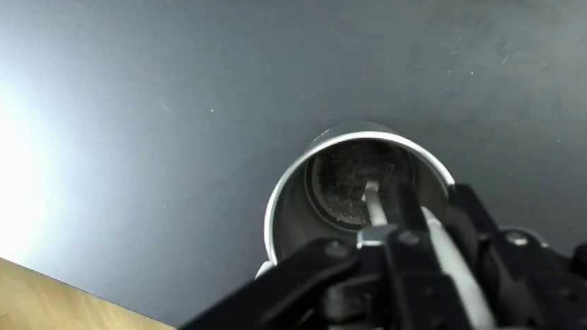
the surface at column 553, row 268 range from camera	108 mm
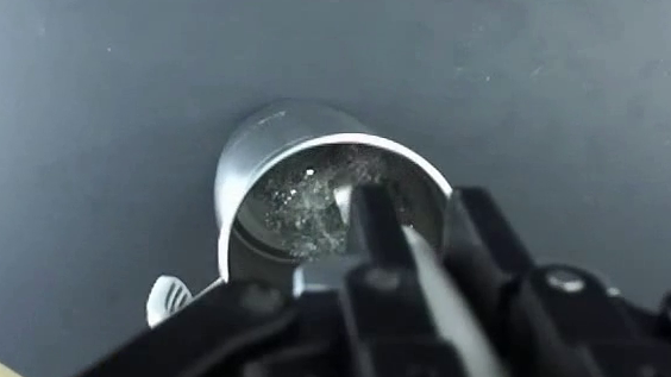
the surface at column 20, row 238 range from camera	512 mm
